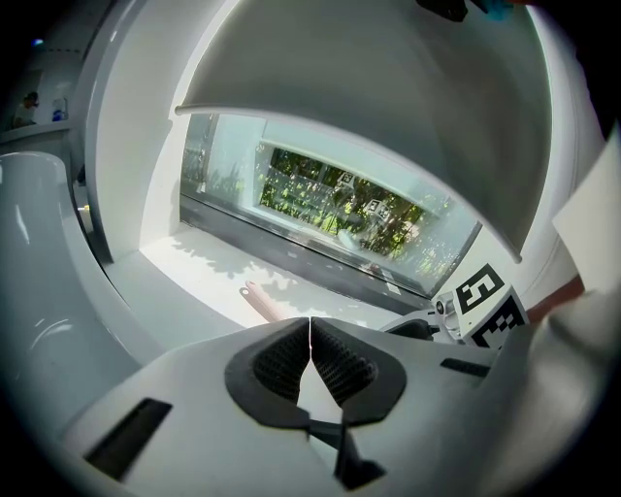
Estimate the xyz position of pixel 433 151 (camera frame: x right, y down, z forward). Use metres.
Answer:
(0.172, -0.133, 0.147)

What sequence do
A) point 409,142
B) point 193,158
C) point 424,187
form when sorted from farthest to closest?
point 193,158 > point 424,187 > point 409,142

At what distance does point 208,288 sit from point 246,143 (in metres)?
0.553

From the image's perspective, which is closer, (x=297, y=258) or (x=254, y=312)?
(x=254, y=312)

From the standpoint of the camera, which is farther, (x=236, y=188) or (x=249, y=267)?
(x=236, y=188)

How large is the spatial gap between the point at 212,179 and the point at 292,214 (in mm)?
408

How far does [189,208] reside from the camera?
15.36 inches

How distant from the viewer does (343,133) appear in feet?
0.532

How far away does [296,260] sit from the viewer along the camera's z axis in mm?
370

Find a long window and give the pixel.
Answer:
(340, 209)

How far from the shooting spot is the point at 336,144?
1.419ft

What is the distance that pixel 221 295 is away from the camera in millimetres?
256

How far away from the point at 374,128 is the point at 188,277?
417mm

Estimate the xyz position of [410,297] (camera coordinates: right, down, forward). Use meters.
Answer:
(0.326, 0.164, 0.406)

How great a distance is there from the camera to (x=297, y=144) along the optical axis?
0.462 m

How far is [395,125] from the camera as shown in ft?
0.478

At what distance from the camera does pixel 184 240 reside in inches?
13.27

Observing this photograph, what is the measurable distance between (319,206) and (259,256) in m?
0.313

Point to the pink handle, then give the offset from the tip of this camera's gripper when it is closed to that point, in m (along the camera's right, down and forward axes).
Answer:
(264,302), offset (-0.100, 0.059, 0.169)
